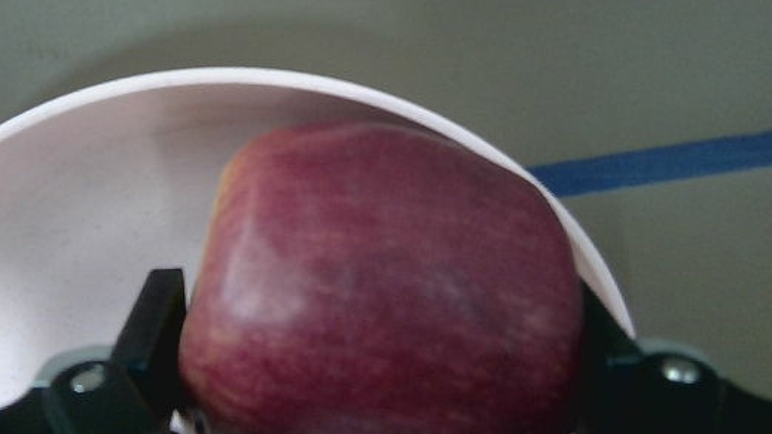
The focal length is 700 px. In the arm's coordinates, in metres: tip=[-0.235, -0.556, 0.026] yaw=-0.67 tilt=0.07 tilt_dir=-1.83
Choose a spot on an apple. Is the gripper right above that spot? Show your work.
Apple: pixel (380, 336)
Going straight down, the gripper lands at: (358, 295)
Gap right in the picture: about 0.000 m
Gap up in the picture: about 0.019 m, after correcting for the viewing angle (in raw pixels, the point is below the landing spot)
Picture right, in the arm's axes = (cos(yaw), sin(yaw)) = (cos(-0.67), sin(-0.67)) = (0.784, -0.621)
Picture up, in the arm's axes = (-sin(yaw), cos(yaw)) = (0.621, 0.784)
Move = gap right * picture right + gap up * picture up = 0.000 * (0.784, -0.621) + 0.019 * (0.621, 0.784) = (0.012, 0.015) m
New position = tip + move = (-0.235, -0.556) + (0.012, 0.015) = (-0.223, -0.541) m
Length of the move = sqrt(0.012^2 + 0.015^2) = 0.019 m
Lined up (within 0.02 m)? 0.019 < 0.02, so yes
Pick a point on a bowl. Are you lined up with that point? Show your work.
Bowl: pixel (14, 262)
Going straight down, the gripper lands at: (358, 295)
Gap right in the picture: about -0.084 m
Gap up in the picture: about 0.002 m
Picture right, in the arm's axes = (cos(yaw), sin(yaw)) = (cos(-0.67), sin(-0.67)) = (0.784, -0.621)
Picture up, in the arm's axes = (-sin(yaw), cos(yaw)) = (0.621, 0.784)
Move = gap right * picture right + gap up * picture up = -0.084 * (0.784, -0.621) + 0.002 * (0.621, 0.784) = (-0.065, 0.054) m
New position = tip + move = (-0.235, -0.556) + (-0.065, 0.054) = (-0.300, -0.502) m
Length of the move = sqrt((-0.065)^2 + 0.054^2) = 0.085 m
Lined up (within 0.02 m)? 0.085 >= 0.02, so no
